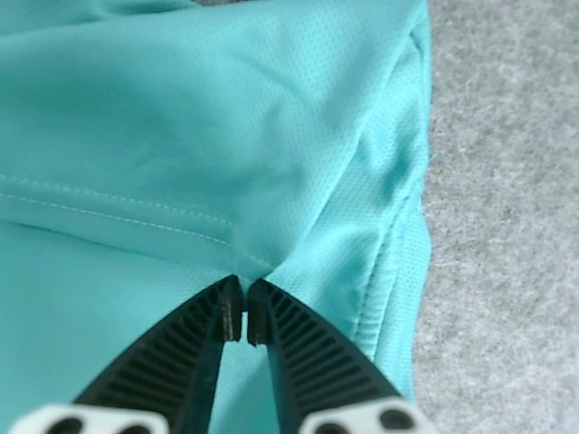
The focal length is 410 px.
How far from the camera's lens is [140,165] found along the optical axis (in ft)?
0.425

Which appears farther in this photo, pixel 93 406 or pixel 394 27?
pixel 394 27

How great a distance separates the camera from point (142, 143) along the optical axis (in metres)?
0.128

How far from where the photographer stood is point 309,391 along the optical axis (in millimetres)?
85

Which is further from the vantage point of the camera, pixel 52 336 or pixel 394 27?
pixel 52 336

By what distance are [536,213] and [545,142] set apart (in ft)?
0.076

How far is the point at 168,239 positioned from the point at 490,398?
12.8cm

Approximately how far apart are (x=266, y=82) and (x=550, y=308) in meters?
0.122

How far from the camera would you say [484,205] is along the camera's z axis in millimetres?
135

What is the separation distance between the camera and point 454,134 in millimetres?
131

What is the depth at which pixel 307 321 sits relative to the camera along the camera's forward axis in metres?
0.105

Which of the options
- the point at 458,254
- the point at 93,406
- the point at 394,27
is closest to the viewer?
the point at 93,406

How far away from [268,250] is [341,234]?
2.3cm

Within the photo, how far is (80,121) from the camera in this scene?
0.127m

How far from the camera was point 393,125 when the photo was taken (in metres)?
0.121

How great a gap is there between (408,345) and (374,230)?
0.045m

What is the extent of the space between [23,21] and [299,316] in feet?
0.393

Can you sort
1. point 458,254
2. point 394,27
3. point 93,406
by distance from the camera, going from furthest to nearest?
point 458,254 → point 394,27 → point 93,406

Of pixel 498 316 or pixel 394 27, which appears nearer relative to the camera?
pixel 394 27

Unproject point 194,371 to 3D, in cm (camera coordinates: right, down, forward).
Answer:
(-2.0, 3.5, 9.0)

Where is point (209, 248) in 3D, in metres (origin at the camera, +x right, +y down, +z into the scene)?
(-0.024, 0.012, 0.134)

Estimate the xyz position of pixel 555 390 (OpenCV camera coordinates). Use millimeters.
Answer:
(99, 65, 149)

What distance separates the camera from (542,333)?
0.144 meters
